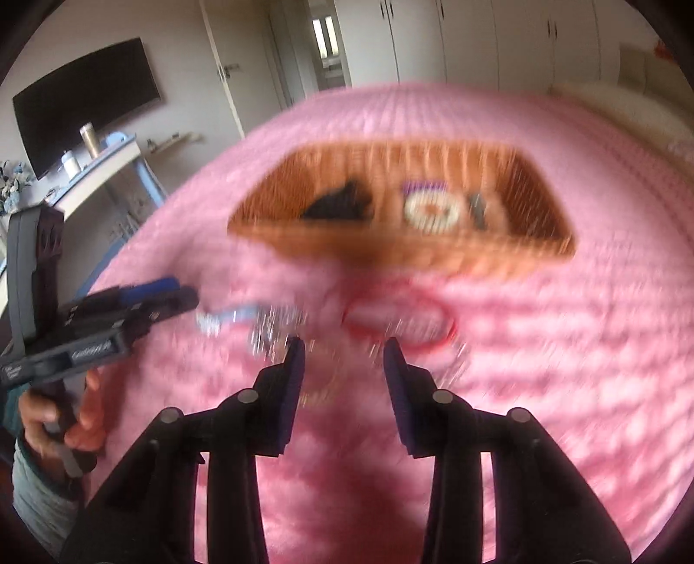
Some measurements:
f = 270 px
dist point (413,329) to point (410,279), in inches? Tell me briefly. Between point (413,329) and point (410,279), the distance is 1.9 inches.
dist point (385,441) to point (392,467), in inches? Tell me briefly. Between point (385,441) and point (392,467), the distance is 0.7 inches.
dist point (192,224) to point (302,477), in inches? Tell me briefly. Between point (192,224) and point (302,477), the distance is 14.8 inches.
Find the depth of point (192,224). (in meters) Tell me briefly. The depth of point (192,224) is 0.360 meters.
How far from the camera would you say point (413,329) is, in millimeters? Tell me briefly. The estimated depth of point (413,329) from the camera is 186 millimeters.
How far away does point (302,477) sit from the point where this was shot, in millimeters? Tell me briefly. In camera coordinates, point (302,477) has a depth of 127 millimeters.
